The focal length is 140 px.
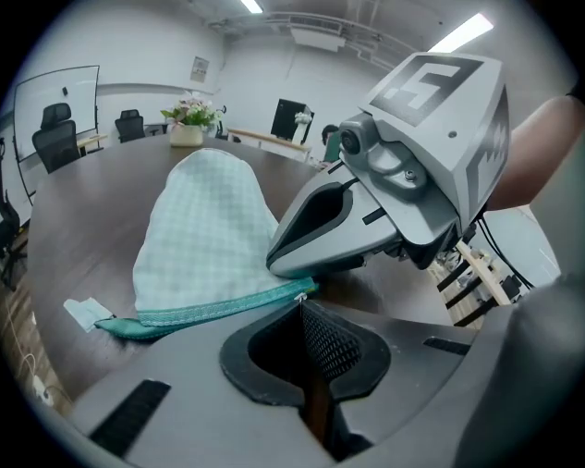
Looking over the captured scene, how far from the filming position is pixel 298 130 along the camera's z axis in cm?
136.5

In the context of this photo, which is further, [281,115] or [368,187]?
[281,115]

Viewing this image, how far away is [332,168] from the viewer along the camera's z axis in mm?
130

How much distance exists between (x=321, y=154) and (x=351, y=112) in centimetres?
114.5

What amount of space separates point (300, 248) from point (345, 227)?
1.62 inches

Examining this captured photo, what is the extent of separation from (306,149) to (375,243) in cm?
167.9

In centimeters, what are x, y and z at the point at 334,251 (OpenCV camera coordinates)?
(3.2, 1.3, 10.6)

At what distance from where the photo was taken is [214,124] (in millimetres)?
380

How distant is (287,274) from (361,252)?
0.222 feet

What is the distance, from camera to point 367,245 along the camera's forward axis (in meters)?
0.096

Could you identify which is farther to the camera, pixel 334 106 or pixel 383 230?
pixel 334 106

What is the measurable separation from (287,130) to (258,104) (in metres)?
2.097

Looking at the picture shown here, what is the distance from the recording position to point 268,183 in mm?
311

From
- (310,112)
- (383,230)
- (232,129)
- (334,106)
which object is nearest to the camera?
(383,230)

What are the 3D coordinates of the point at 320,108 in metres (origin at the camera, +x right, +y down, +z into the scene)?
(0.565, -2.637, 2.316)

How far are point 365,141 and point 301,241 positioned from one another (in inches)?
4.05

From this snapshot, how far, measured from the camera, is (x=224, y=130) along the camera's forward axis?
2.947 metres

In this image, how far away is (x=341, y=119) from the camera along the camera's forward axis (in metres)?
2.352

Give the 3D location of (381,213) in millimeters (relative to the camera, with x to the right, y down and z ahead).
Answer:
(68, -16, 96)

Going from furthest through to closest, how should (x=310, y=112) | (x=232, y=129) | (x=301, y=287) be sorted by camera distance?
(x=310, y=112), (x=232, y=129), (x=301, y=287)

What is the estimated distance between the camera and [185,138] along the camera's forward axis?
0.371 meters

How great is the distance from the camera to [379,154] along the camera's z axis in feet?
0.309

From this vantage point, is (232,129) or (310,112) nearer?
(232,129)
